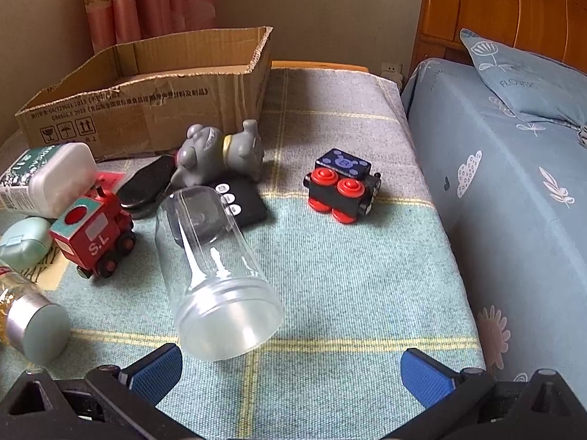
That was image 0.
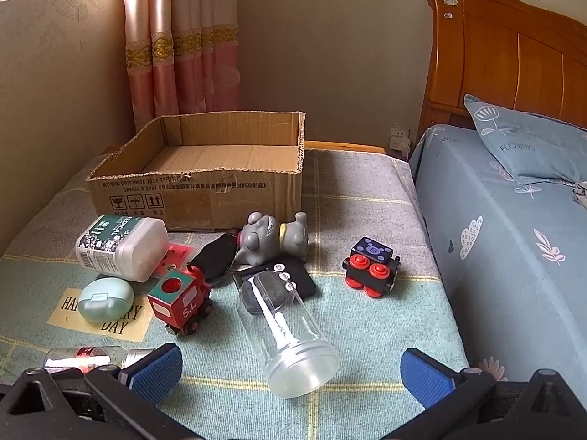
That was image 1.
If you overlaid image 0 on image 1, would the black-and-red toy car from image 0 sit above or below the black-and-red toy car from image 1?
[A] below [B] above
B
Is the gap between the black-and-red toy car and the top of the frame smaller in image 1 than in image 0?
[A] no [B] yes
A
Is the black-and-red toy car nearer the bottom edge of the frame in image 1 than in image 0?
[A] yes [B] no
A
